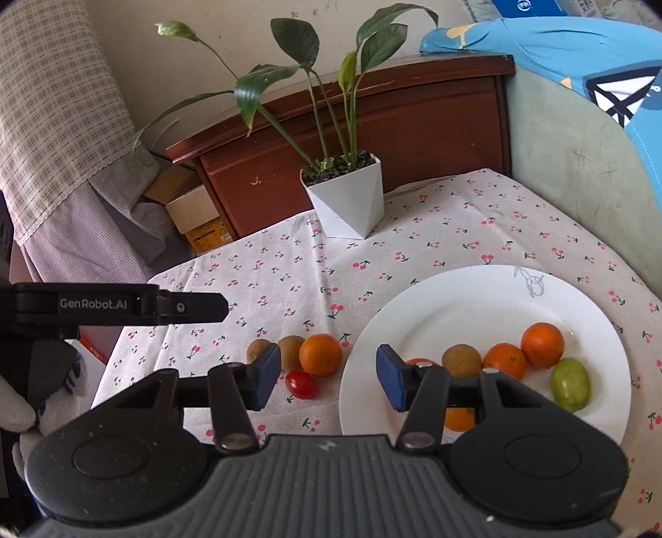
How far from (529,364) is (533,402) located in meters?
0.129

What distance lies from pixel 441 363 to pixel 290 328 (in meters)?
0.137

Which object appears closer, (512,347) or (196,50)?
(512,347)

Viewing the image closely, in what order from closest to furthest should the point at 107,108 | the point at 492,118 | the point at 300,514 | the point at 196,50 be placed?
the point at 300,514 → the point at 492,118 → the point at 107,108 → the point at 196,50

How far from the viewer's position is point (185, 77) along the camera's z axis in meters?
0.601

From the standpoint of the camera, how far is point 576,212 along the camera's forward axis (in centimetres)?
28.8

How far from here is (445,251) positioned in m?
0.292

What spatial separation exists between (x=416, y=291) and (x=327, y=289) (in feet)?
0.304

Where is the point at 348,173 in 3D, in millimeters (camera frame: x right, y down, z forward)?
(23, -110, 308)

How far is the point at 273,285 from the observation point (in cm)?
33.8

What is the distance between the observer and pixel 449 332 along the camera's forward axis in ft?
0.695

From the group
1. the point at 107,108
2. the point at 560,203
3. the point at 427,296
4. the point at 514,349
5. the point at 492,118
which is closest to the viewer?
the point at 514,349

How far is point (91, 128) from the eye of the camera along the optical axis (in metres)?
0.395

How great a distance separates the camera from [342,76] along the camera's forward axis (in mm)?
258

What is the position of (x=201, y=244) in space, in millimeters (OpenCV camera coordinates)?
(-258, -70, 595)

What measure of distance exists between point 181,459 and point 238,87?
19.4cm

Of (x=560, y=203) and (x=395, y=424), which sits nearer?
(x=395, y=424)

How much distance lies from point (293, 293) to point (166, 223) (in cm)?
38.1

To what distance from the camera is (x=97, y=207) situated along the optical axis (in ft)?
1.409

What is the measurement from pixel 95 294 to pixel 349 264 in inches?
9.81

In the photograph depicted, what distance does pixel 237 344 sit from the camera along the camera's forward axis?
0.281 metres

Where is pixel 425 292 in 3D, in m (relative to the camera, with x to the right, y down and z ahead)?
(0.079, 0.011, 0.239)

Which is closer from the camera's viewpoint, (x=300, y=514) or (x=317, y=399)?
(x=300, y=514)
